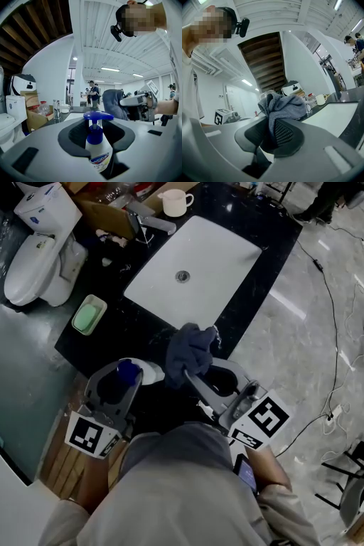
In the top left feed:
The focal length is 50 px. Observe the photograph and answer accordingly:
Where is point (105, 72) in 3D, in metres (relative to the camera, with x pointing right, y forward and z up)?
(1.094, 3.897, 1.443)

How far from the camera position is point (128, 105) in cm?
14.5

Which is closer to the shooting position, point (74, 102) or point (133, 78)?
point (74, 102)

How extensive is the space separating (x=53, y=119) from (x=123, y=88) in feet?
18.892

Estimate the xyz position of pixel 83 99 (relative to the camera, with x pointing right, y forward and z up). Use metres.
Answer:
(-0.347, 2.518, -0.412)

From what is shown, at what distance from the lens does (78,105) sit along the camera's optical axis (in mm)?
1974

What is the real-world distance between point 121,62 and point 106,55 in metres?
1.227

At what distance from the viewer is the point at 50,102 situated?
1069 mm

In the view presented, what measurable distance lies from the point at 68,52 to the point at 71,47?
0.627ft

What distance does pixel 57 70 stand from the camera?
112.4 cm

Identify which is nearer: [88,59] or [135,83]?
[88,59]

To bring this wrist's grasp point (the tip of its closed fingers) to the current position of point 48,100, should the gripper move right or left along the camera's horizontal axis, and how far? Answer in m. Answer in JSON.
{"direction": "left", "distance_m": 0.995}

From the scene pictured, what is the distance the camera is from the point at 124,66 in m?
2.863

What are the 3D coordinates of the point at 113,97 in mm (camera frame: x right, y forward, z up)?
(76, 169, -23)

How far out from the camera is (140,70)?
9.412 feet

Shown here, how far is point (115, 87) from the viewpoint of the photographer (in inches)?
202.83

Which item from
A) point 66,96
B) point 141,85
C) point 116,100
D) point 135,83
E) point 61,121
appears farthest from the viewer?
point 135,83

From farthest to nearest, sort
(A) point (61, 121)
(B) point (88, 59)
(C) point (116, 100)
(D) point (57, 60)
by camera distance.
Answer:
(B) point (88, 59)
(D) point (57, 60)
(A) point (61, 121)
(C) point (116, 100)

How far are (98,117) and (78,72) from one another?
215.6cm

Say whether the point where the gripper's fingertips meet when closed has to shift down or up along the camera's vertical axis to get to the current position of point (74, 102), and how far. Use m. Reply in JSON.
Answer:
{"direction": "down", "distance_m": 0.381}

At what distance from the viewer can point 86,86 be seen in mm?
4874

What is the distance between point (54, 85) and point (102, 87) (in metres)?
4.081

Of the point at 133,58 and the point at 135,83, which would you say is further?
the point at 135,83

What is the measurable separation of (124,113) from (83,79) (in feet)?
16.090

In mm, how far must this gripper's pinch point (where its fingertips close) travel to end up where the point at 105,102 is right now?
76

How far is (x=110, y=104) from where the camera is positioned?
0.167 metres

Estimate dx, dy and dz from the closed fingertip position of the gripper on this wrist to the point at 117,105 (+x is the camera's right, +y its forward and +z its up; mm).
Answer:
(68, 51, 4)
